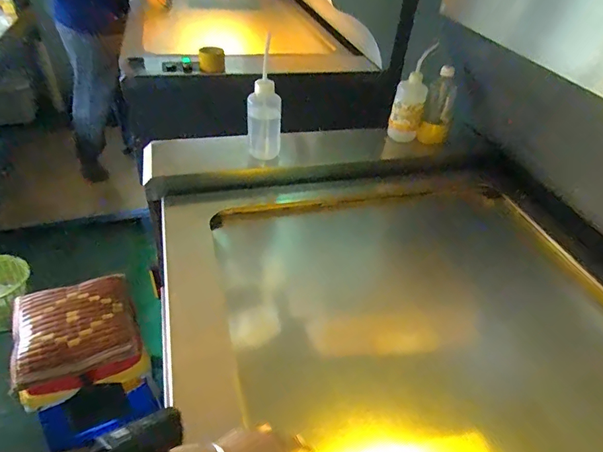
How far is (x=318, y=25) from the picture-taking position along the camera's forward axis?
7.041ft

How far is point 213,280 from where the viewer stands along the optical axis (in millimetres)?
1022

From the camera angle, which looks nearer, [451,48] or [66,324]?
[451,48]

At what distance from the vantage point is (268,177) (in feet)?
3.300

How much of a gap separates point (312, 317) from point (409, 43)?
1.127 meters

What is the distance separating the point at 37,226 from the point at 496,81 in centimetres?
185.8

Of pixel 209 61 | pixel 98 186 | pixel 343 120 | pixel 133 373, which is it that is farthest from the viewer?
pixel 98 186

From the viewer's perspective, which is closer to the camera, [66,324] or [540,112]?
[540,112]

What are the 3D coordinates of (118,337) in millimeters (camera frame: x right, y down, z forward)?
(-506, 307, 1212)

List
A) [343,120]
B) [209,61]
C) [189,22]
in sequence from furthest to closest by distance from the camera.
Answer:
[189,22] > [343,120] > [209,61]

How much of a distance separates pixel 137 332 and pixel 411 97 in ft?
3.182

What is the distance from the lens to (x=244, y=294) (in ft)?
3.433

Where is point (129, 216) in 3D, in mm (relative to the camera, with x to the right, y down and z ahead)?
(-848, -47, 2172)

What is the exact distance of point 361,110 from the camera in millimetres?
1655

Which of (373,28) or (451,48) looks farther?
(373,28)

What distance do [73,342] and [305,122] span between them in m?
0.994

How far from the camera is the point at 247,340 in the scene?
1.003m

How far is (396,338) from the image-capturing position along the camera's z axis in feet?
3.385

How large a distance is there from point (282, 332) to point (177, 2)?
224.4 centimetres

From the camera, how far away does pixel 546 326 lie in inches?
37.68

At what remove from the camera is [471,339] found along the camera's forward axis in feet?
3.381

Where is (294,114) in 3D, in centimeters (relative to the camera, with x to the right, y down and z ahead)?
(-2.4, -37.7, 148.8)

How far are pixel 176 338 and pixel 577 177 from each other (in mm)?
1006
